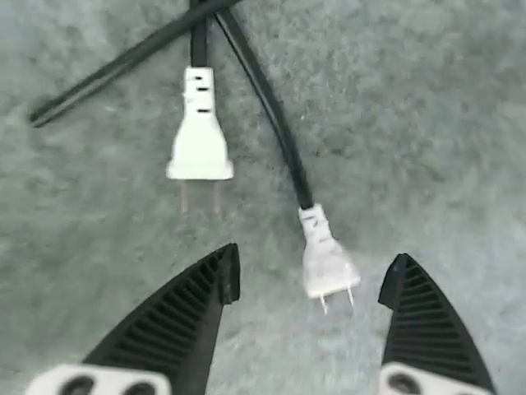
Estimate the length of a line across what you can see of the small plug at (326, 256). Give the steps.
Real size: about 1.9 cm
Edges: (303, 268), (343, 248)
Size in the image = sqrt((343 - 303)^2 + (268 - 248)^2) = 45 px
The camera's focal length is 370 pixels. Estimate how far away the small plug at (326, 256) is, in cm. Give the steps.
Distance from the camera = focal length * real size / size in the image = 370 * 1.9 / 45 = 15.6 cm
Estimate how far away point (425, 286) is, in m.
0.11
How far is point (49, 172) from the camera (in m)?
0.15
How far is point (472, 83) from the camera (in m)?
0.15
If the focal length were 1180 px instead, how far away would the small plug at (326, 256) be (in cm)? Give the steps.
Distance from the camera = focal length * real size / size in the image = 1180 * 1.9 / 45 = 49.8 cm
